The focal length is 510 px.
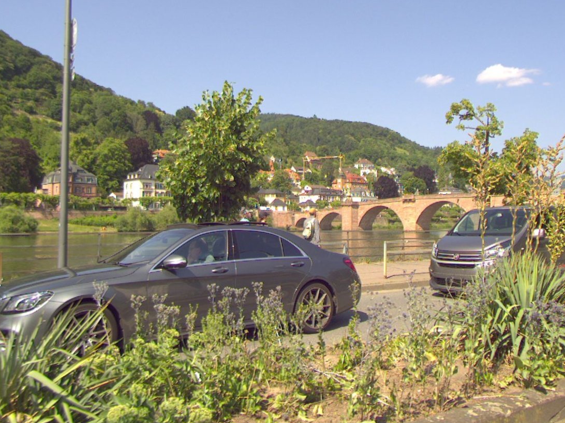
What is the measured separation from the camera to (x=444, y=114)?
20.5 metres

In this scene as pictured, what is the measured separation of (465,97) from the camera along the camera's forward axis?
2041cm

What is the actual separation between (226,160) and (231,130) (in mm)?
1159

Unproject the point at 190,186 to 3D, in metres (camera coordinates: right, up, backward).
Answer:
(-2.37, 0.61, -12.99)

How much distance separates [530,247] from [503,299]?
0.55 meters

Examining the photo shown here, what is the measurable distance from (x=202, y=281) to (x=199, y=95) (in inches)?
298

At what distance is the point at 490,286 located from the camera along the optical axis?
4.36 metres

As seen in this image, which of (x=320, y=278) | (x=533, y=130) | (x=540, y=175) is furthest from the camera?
(x=533, y=130)

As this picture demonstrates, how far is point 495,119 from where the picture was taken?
19223mm

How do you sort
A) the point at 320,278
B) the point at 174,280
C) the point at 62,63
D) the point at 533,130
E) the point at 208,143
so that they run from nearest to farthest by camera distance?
the point at 174,280, the point at 320,278, the point at 62,63, the point at 208,143, the point at 533,130

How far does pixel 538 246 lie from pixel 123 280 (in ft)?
13.7

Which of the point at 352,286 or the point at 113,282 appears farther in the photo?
the point at 113,282

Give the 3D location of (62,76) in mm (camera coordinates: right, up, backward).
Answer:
(-3884, 2294, -8827)

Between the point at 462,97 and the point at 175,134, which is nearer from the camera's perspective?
the point at 175,134

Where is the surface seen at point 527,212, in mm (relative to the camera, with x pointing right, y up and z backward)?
(2273, -4, -4805)

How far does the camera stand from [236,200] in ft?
43.2

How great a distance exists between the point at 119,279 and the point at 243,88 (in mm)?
8430

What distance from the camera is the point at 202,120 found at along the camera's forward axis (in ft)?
42.6

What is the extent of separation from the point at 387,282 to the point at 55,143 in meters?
8.05

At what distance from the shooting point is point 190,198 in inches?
495

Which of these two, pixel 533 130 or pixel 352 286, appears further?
pixel 533 130

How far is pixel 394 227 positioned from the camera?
18.1m

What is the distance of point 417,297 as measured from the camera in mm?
10502
